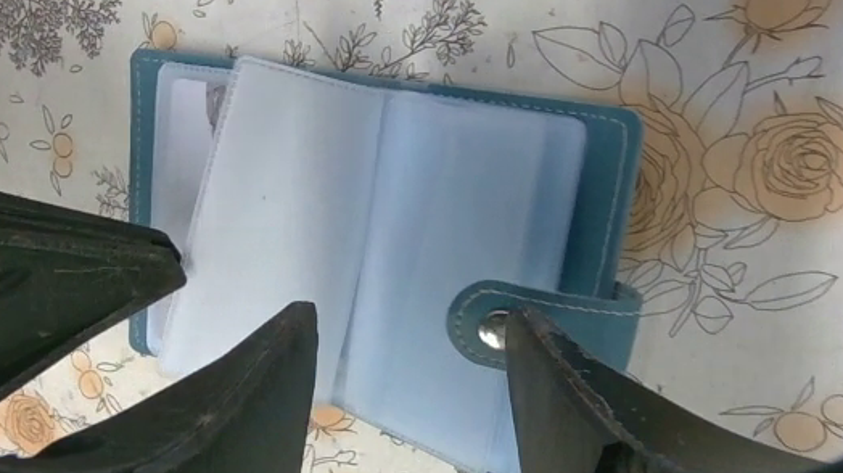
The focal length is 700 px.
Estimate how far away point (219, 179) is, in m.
0.202
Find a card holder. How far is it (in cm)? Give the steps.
Position in the image: (365, 139)
Edge pixels: (355, 411), (398, 84)
Span in the image = √((398 − 355)² + (411 − 84)²) = 330 px
Real span ≈ 9.4 cm
Depth = focal length × real span / span in the image = 700 × 9.4 / 330 = 19.9 cm
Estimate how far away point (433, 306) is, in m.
0.185
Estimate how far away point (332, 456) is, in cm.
22.9
